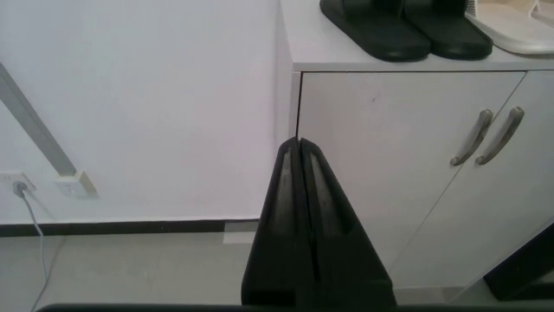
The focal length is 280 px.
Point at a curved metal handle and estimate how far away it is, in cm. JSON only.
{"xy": [486, 116], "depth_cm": 30.8}
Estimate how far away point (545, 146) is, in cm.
36.0
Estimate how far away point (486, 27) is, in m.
0.30
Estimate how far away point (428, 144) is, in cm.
33.8
